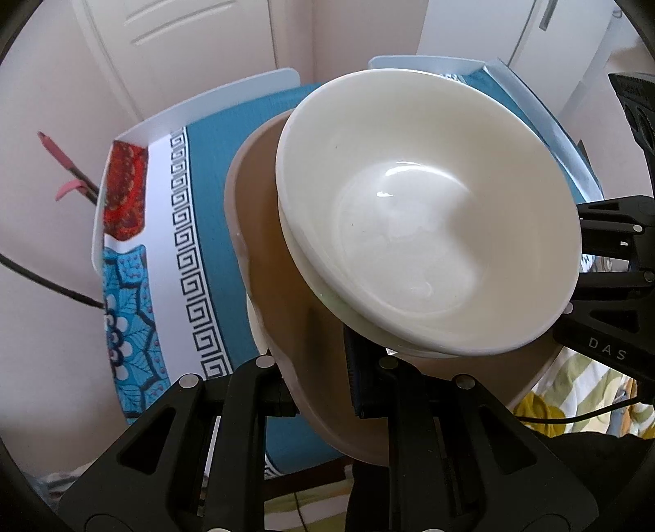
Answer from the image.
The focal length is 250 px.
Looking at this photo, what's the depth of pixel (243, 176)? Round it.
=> About 4in from the camera.
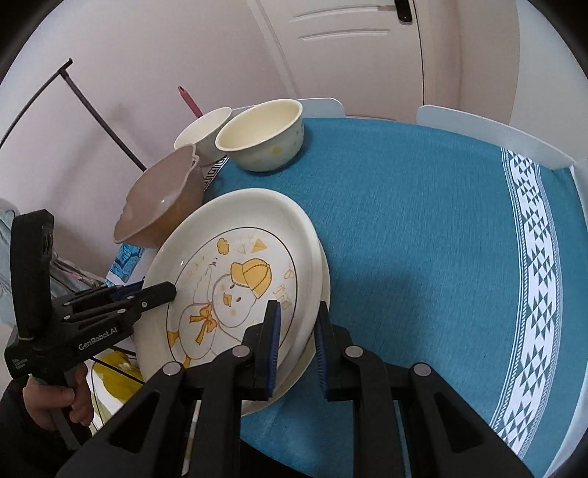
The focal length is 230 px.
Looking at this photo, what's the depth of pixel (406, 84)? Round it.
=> About 31in from the camera.
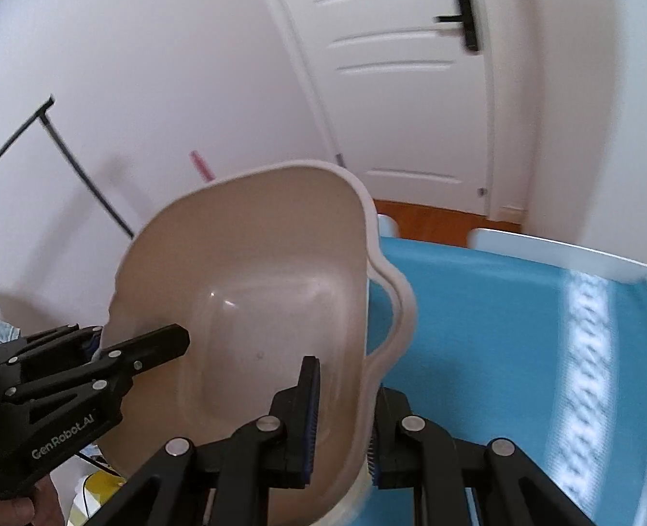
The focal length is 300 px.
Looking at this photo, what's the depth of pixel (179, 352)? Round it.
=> About 6in from the camera.
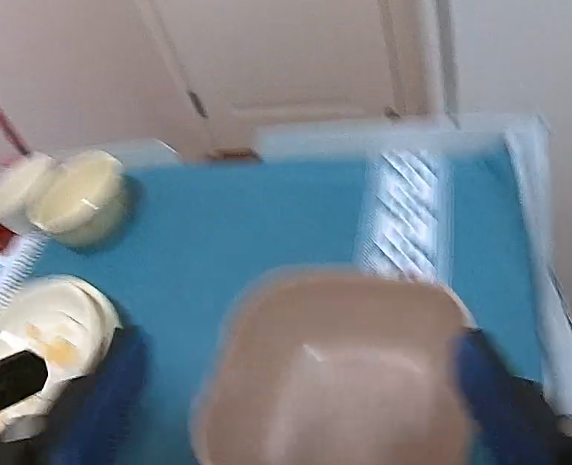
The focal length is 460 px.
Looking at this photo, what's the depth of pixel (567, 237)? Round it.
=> About 24in from the camera.
